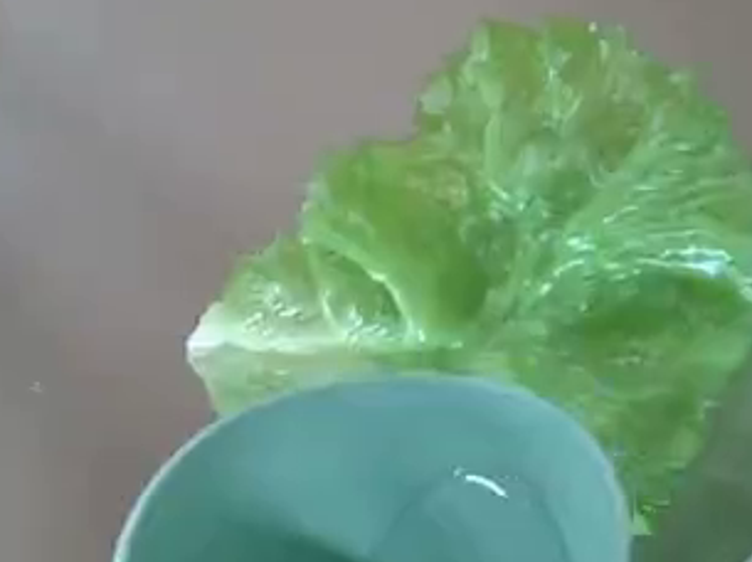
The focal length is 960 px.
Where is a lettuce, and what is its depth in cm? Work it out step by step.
Position in the image: (568, 237)
Endpoints: (327, 164), (717, 401)
Size in pixels = √((717 − 327)² + (401 − 164)²) = 456 px
Actual size ≈ 10.6 cm
Distance = focal length × actual size / size in pixels = 960 × 10.6 / 456 = 22.3 cm
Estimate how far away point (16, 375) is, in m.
0.442
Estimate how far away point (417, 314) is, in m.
0.236
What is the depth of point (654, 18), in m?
0.281
